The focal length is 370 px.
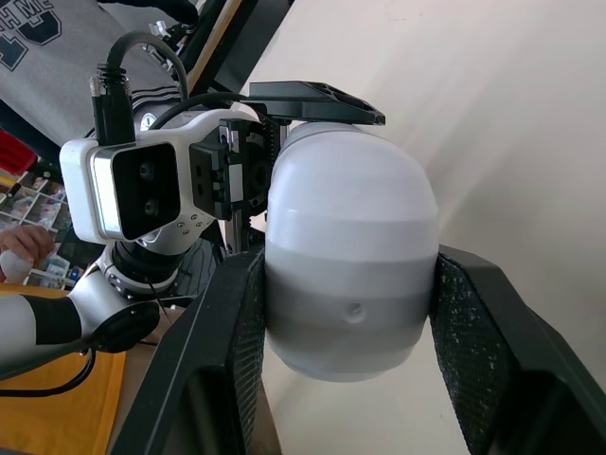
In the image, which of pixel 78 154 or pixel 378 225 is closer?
pixel 378 225

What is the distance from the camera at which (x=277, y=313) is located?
8.6cm

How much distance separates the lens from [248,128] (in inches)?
6.80

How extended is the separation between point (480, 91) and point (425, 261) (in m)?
0.197

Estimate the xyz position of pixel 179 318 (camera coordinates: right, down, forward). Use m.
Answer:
(-0.022, 0.016, 0.065)

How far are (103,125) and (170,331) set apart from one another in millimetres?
132

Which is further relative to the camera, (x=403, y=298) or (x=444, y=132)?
(x=444, y=132)

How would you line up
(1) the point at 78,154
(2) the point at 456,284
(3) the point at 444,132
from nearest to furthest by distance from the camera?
1. (2) the point at 456,284
2. (1) the point at 78,154
3. (3) the point at 444,132

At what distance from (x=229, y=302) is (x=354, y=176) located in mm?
38

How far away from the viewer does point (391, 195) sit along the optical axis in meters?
0.081

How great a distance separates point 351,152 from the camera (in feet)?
0.284

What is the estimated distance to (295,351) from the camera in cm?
8.6

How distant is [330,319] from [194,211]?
0.142 m

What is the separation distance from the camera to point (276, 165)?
92 millimetres

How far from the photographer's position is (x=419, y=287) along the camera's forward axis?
8.3cm

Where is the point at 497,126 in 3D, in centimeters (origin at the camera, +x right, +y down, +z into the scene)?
(11.1, -5.8, 21.0)

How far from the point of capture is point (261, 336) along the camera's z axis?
3.27 inches
